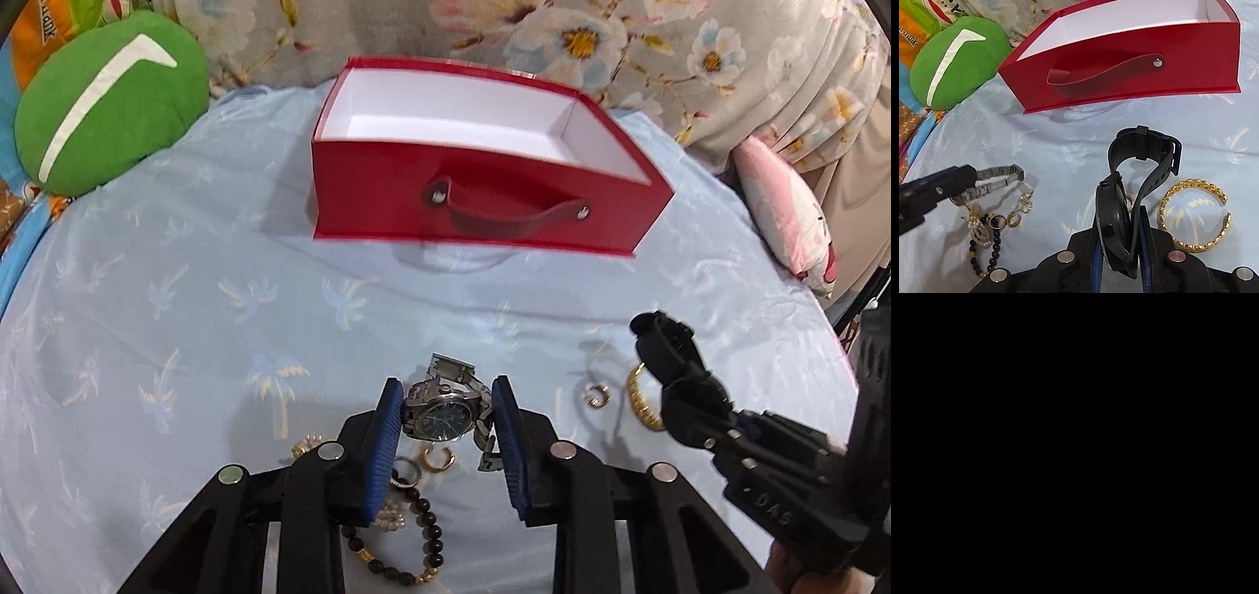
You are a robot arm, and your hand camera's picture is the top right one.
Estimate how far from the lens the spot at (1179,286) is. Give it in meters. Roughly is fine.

0.06 m

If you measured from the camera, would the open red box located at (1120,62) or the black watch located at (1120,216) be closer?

The black watch

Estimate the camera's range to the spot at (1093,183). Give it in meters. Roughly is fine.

0.21 m

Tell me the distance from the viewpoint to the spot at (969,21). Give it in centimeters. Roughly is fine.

60 cm

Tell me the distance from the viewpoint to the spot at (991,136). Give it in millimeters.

366 mm

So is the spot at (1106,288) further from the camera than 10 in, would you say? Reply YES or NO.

NO

